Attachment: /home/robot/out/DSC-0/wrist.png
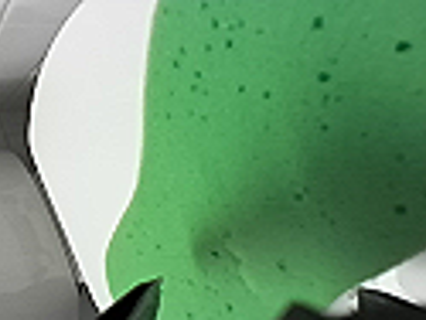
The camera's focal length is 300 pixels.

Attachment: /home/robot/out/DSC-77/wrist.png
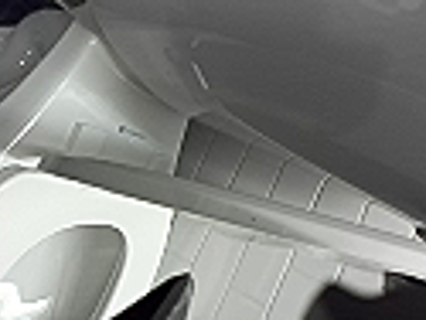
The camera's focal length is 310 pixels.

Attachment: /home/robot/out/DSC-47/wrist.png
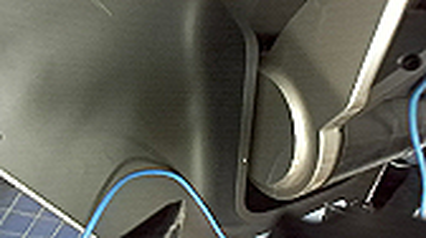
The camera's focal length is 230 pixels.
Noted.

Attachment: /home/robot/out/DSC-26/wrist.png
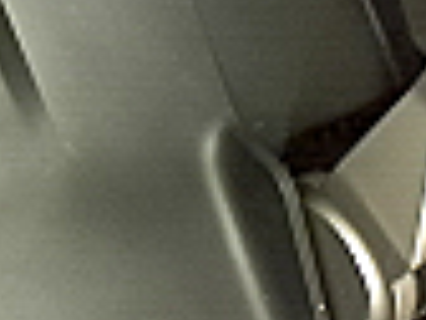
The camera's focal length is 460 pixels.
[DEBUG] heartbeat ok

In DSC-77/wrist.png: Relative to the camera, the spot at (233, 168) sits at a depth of 65.5 centimeters.
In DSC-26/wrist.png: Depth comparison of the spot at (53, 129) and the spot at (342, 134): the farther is the spot at (342, 134).
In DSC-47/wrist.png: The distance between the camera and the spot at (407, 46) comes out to 11.4 centimeters.
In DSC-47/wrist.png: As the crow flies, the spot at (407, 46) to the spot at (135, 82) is 17.1 centimeters.
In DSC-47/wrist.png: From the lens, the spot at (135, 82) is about 17.9 centimeters away.
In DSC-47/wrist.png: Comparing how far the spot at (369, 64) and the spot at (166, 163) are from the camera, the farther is the spot at (166, 163).
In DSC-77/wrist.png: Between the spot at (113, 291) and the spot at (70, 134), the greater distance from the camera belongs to the spot at (113, 291).
